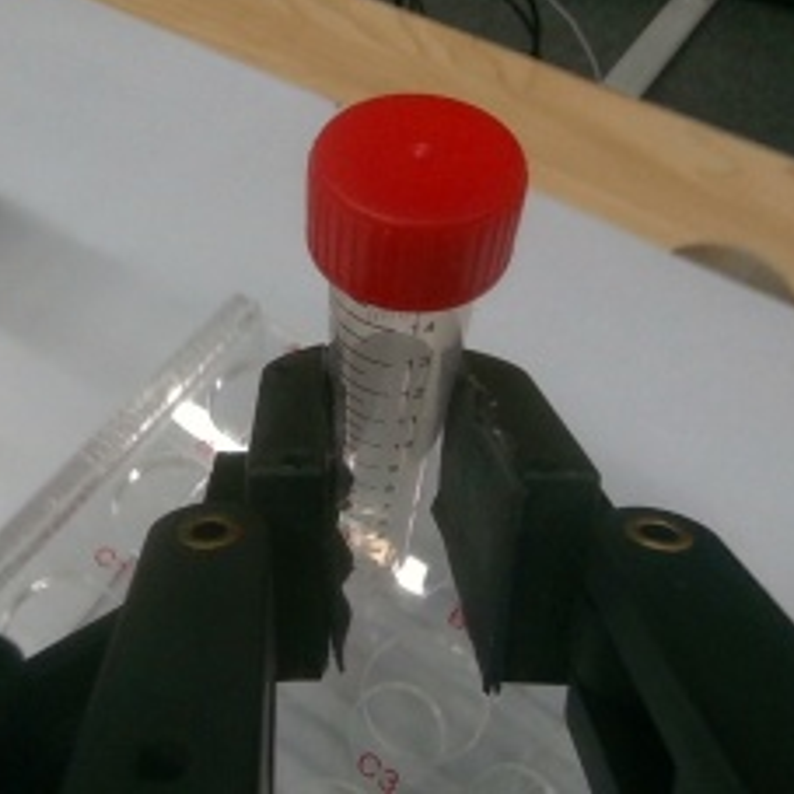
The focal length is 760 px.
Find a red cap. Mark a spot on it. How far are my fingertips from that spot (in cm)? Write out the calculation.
Where the fingertips would meet: at (373, 417), depth ≈ 11.2 cm
Red cap: at (414, 155), depth ≈ 5.8 cm
Forward = object depth - fingertip depth = 5.8 - 11.2 = -5.4 cm
Right of the fingertips ≈ -0.1 cm
Down from the fingertips ≈ -2.3 cm
Total distance = √(forward² + right² + down²) = √((-5.4)² + (-0.1)² + (-2.3)²) = 5.9 cm
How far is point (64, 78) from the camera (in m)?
0.29
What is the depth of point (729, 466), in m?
0.20
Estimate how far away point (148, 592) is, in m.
0.06
